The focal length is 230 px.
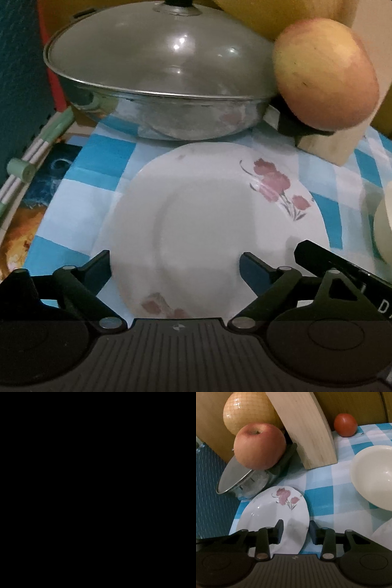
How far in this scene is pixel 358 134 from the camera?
19.9 centimetres

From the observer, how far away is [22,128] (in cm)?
45.3

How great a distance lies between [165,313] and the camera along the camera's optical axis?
125 mm

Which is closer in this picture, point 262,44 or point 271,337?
point 271,337

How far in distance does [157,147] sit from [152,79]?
0.102 m

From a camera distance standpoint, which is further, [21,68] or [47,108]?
[47,108]

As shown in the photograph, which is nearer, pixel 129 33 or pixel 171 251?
pixel 171 251

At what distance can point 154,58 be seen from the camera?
240mm

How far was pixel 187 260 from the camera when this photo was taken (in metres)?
0.151

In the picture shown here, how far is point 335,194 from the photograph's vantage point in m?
0.215

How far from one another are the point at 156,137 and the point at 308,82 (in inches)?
4.94

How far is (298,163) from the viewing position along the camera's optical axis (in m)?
0.224

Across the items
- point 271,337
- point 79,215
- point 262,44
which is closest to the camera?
point 271,337

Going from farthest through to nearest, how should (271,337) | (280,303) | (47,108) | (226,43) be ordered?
(47,108), (226,43), (280,303), (271,337)

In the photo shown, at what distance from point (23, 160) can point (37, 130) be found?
0.122 m

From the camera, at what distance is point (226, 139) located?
0.725 ft

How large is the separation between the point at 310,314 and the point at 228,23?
0.847 feet

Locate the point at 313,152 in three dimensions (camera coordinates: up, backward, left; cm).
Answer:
(5.0, -23.2, -13.6)

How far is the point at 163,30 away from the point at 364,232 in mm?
330

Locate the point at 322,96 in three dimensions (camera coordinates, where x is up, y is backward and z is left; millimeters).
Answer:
(57, -105, -73)

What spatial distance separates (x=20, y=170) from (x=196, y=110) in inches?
20.38

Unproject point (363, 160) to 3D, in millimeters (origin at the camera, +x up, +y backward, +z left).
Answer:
(54, -260, -244)

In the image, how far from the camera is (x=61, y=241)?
0.147m
